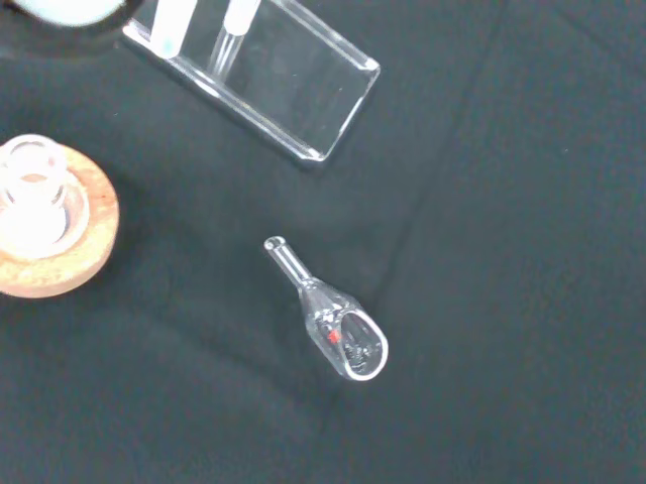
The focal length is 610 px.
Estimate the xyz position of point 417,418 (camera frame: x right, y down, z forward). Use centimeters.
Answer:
(5.9, 11.4, 40.0)

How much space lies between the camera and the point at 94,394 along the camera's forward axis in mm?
332

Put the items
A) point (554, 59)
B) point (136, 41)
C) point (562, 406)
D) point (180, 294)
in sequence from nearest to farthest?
point (180, 294)
point (136, 41)
point (562, 406)
point (554, 59)

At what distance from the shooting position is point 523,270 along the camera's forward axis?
1.525ft

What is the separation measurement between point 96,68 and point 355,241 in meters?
0.20

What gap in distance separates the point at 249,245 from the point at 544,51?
12.87 inches

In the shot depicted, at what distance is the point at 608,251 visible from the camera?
504mm

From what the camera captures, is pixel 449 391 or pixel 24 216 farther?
pixel 449 391

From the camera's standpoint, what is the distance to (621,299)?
495 mm

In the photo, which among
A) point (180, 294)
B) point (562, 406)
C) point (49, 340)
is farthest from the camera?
point (562, 406)

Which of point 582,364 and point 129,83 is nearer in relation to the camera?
point 129,83

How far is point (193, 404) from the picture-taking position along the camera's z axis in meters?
0.35

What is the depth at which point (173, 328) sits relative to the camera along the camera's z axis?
0.36 m

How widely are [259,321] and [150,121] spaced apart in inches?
5.57

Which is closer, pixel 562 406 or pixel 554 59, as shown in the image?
pixel 562 406

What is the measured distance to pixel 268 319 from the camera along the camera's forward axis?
1.245 ft

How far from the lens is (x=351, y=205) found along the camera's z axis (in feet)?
1.39

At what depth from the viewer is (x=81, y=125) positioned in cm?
36.7

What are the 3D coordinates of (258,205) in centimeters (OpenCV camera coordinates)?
(-4.3, -2.5, 39.7)

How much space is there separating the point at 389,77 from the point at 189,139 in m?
0.17

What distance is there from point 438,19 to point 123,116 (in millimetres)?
267

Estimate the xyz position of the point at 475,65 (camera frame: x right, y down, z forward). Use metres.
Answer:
(0.121, -0.145, 0.503)

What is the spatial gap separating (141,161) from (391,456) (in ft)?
0.78
